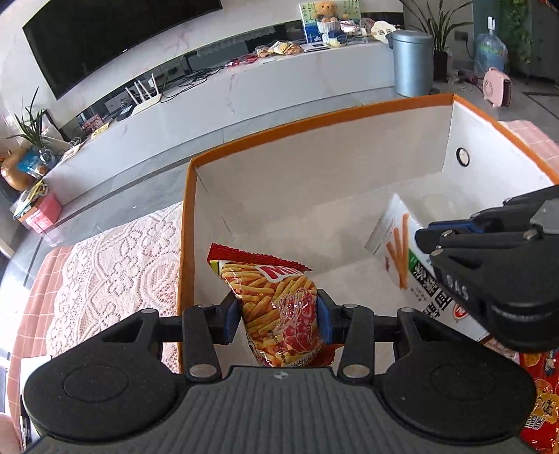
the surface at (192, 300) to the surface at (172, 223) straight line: 0.233 meters.
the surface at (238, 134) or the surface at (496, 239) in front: The surface at (496, 239).
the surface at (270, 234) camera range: 0.288 meters.
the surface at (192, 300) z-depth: 0.140 meters.
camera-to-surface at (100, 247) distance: 0.352 meters.
